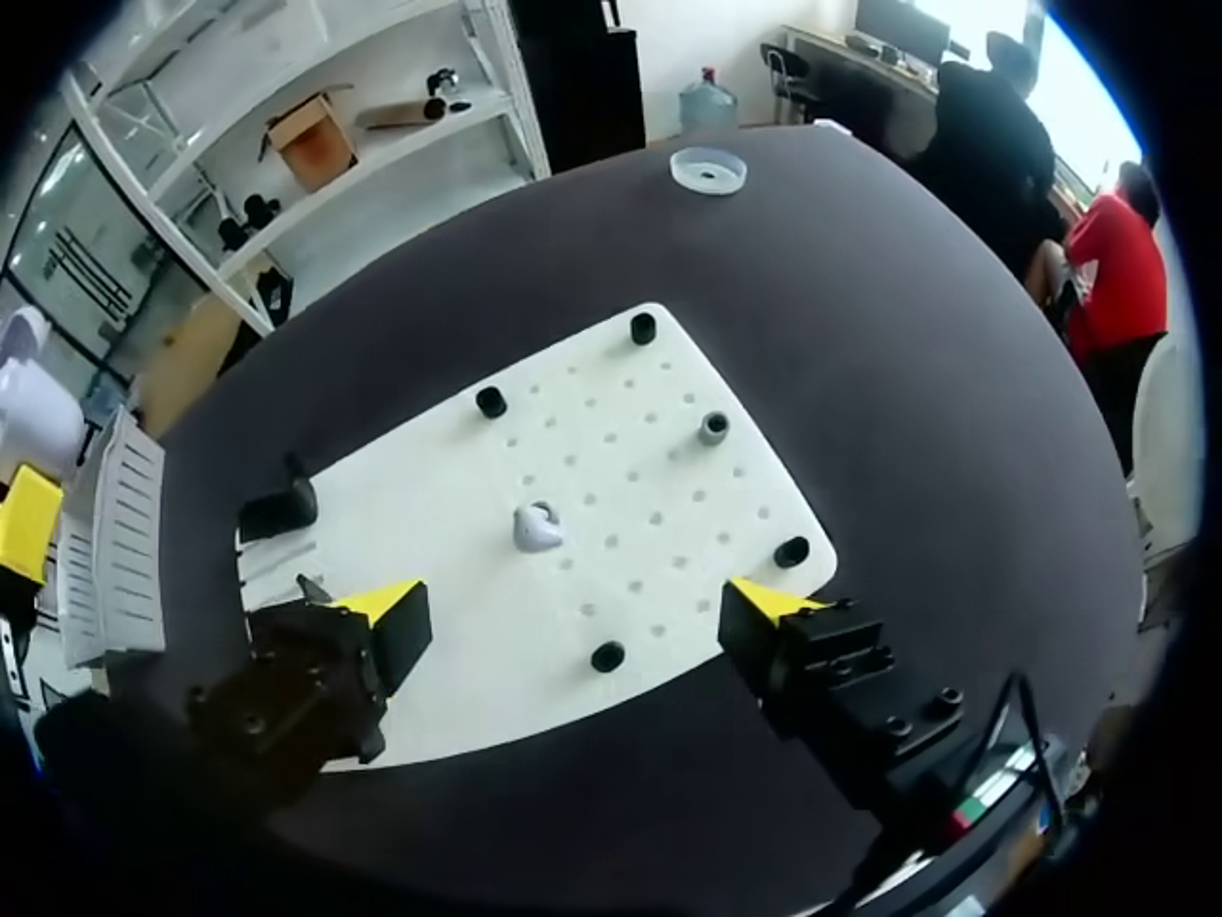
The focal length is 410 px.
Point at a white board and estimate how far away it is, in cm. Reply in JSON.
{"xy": [659, 430], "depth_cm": 17.4}
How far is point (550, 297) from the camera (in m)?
0.223
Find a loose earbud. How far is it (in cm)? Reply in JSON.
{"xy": [539, 526], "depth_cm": 13.0}
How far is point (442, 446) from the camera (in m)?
0.186
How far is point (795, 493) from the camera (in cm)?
15.4
